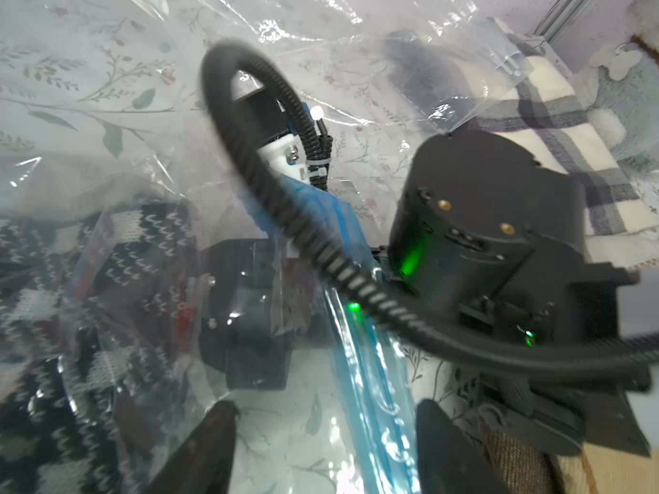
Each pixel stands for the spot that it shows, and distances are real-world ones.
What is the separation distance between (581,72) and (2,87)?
26.12 inches

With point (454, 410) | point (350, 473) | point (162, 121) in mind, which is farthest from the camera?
point (162, 121)

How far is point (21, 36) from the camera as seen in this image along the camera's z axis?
293mm

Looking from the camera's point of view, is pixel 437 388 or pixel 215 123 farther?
pixel 437 388

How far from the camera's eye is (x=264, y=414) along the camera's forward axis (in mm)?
212

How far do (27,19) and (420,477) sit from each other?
0.459 m

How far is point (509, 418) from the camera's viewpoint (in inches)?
6.24

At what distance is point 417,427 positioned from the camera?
98mm

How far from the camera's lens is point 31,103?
26.5 cm

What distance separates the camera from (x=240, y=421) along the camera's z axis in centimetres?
20.8

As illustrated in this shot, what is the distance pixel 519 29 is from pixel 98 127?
30.54 inches

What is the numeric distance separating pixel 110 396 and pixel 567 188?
0.695 feet

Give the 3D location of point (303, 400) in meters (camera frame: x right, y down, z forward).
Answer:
(-0.018, 0.097, 0.222)

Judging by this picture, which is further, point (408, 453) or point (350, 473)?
point (350, 473)

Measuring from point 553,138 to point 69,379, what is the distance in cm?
51.8

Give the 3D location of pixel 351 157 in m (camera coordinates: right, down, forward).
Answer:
(0.023, -0.087, 0.330)

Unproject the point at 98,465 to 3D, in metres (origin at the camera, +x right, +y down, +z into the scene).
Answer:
(-0.096, 0.086, 0.141)

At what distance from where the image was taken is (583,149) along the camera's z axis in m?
0.407

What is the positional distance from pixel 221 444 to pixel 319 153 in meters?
0.142

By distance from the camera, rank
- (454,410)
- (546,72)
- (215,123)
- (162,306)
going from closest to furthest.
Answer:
(215,123) < (162,306) < (454,410) < (546,72)

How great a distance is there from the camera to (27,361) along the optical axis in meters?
0.151

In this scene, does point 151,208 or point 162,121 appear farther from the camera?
point 162,121

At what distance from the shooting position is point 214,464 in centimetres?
8.1
